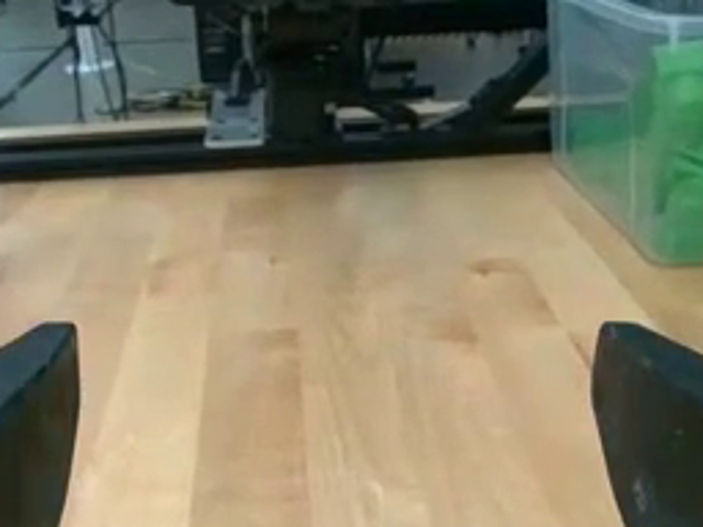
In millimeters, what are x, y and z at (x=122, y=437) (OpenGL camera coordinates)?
(-103, -78, -390)

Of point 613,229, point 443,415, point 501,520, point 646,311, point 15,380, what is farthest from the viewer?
point 613,229

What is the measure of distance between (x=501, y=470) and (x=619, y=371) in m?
0.28

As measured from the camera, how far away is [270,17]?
2.288 feet

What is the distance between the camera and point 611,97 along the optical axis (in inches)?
22.84

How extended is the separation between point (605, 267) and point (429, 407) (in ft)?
0.61

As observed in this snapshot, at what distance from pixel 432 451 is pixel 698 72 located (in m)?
0.27

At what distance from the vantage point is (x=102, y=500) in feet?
1.15

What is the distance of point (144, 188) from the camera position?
70.0cm

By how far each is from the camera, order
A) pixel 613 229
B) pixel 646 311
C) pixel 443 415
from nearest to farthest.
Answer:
1. pixel 443 415
2. pixel 646 311
3. pixel 613 229

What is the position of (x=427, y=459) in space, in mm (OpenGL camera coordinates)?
(30, -81, -378)

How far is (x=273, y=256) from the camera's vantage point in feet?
1.88

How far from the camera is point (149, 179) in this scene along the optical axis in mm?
720

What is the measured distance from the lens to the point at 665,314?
0.49m

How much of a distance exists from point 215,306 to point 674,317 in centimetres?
24.5

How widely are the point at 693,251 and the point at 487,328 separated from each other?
152 millimetres

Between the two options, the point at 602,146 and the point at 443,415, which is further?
the point at 602,146

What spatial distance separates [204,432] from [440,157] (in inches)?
16.07

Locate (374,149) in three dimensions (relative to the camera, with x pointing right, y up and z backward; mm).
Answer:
(17, 95, -745)

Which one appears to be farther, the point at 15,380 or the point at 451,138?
the point at 451,138

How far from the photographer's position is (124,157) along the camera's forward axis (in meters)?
0.74

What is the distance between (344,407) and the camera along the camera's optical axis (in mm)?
412
